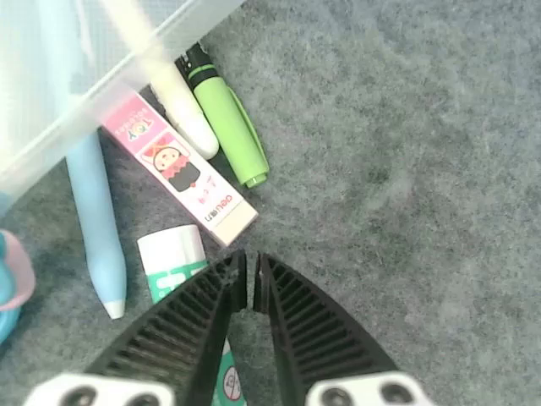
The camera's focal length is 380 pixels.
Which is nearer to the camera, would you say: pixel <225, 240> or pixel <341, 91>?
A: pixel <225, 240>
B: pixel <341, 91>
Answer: A
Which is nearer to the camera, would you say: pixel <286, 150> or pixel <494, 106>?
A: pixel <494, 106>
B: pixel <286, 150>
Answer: B
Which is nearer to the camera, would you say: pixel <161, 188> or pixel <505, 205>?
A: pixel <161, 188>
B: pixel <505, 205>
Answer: A
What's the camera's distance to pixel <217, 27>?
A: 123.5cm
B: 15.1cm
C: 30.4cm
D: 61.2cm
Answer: B
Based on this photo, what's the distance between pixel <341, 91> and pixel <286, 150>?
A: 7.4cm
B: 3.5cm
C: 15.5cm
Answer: B
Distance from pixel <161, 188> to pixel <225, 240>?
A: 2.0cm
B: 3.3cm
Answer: B
